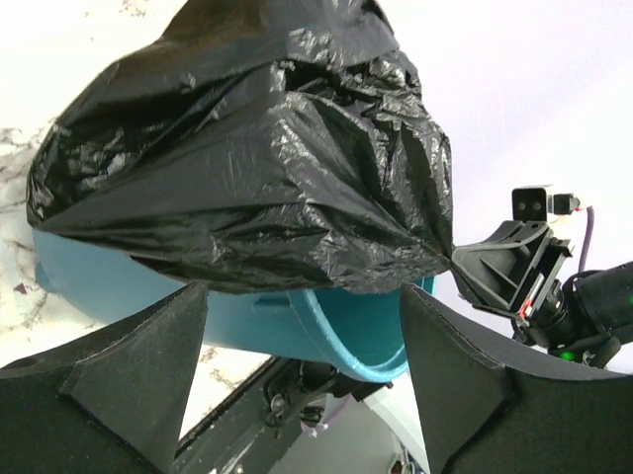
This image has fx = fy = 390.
### From this vantage point, how far off is the trash bag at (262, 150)?
about 14 cm

### hmm, the trash bag... left of my hand or right?
left

### What about the teal trash bin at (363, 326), within 32 cm of the jaw tips?
yes

